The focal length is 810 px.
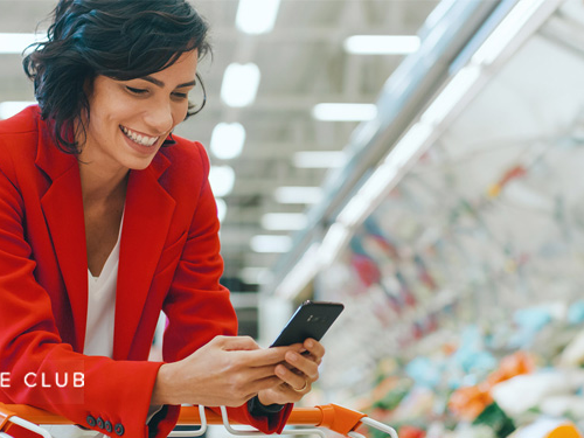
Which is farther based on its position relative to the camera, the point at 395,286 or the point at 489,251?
the point at 395,286

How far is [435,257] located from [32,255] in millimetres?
3806

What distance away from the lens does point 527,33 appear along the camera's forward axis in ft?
8.16

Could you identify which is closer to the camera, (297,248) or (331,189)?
(331,189)

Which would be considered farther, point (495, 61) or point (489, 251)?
point (489, 251)

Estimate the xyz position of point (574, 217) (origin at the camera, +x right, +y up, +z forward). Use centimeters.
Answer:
(129, 1, 372)

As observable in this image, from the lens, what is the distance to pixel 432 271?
5.12 m

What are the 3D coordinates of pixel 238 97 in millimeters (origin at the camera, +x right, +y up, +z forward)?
(-565, 1290, 8603)

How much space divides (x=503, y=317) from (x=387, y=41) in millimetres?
3537

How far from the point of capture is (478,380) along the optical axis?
4298 millimetres

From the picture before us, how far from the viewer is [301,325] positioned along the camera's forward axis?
1.26 meters

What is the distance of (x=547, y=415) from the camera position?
10.7 feet

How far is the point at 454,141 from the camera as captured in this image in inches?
153

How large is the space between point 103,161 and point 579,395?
2816 millimetres

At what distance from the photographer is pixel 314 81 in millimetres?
9426

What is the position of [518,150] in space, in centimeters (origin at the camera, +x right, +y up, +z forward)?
(106, 32, 381)

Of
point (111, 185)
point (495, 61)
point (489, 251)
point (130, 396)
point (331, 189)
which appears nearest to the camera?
point (130, 396)

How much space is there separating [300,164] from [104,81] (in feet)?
36.0

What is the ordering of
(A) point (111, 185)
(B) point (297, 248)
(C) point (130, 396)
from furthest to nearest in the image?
(B) point (297, 248)
(A) point (111, 185)
(C) point (130, 396)

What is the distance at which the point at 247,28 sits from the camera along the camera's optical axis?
6254mm

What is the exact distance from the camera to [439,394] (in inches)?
184

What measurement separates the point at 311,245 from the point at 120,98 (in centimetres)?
568

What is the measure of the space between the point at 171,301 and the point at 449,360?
343 centimetres
